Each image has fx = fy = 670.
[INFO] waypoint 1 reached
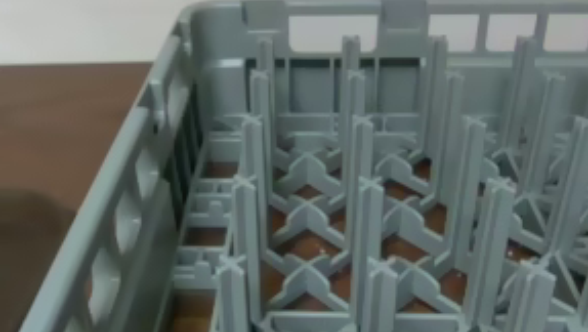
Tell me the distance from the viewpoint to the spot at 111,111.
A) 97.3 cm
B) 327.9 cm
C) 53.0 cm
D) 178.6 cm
C) 53.0 cm
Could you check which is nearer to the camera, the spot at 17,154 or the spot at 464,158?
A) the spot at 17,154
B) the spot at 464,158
B) the spot at 464,158
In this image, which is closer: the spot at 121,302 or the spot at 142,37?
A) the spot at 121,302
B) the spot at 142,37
A) the spot at 121,302
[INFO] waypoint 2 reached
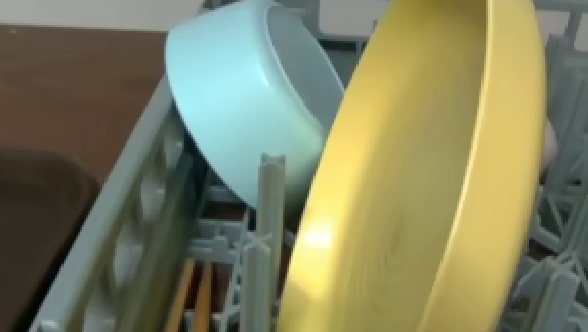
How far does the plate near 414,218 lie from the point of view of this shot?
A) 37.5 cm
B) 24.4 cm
B) 24.4 cm
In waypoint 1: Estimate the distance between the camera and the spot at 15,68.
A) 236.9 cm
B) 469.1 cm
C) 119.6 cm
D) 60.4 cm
D) 60.4 cm
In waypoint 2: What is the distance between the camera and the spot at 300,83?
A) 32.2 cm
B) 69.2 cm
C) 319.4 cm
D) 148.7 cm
A) 32.2 cm
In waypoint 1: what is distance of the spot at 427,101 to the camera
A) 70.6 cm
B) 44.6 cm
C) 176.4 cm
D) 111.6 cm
B) 44.6 cm
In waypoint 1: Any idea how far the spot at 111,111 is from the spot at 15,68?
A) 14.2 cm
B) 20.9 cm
A) 14.2 cm
